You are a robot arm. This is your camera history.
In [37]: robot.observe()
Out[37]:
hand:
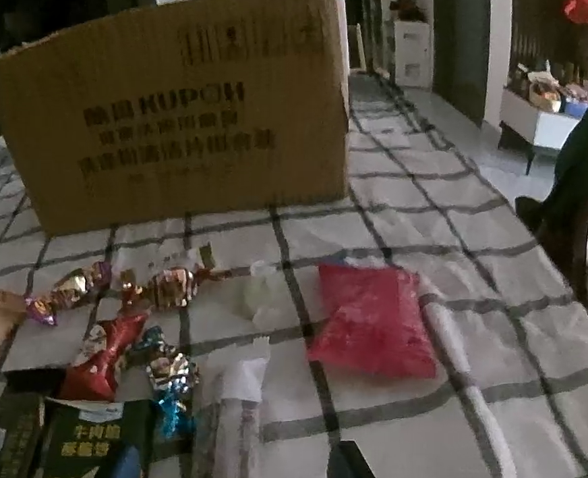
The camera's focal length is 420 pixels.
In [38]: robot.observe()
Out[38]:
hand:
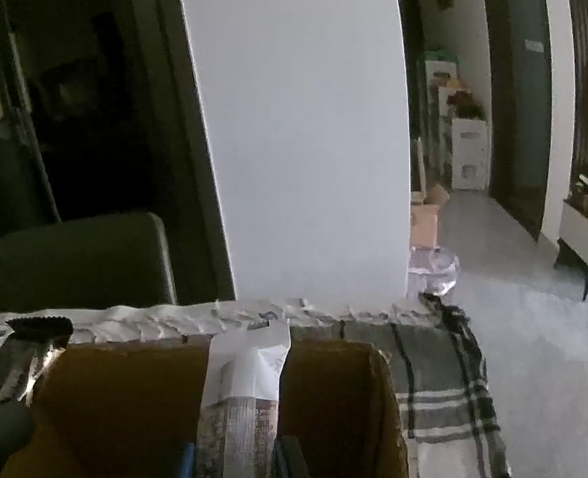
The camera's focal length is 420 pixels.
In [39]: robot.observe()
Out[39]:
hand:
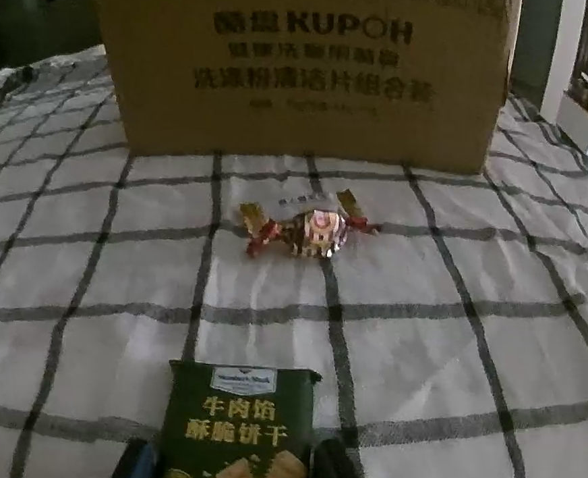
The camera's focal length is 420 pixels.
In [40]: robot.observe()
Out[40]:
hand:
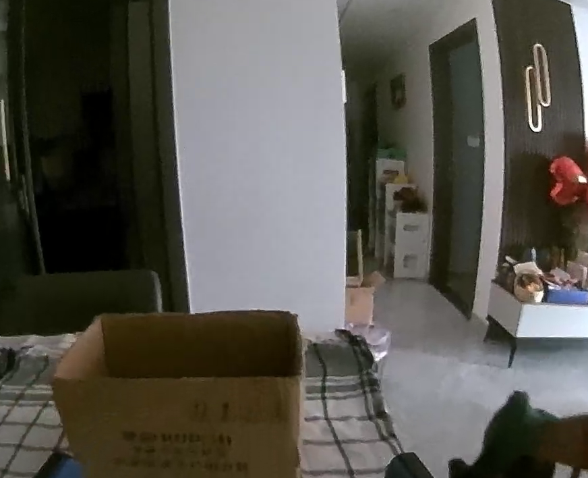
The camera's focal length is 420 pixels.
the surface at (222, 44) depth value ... 139 cm
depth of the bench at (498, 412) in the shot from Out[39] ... 13 cm
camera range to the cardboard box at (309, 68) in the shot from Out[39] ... 22 cm
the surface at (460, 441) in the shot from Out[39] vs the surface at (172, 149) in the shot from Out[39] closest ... the surface at (460, 441) in the shot from Out[39]
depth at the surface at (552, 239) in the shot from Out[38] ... 216 cm
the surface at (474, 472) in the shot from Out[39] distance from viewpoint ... 11 cm
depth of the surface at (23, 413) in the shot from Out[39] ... 12 cm
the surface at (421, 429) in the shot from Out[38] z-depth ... 33 cm
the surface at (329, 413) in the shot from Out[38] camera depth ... 22 cm
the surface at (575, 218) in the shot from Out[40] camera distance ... 220 cm
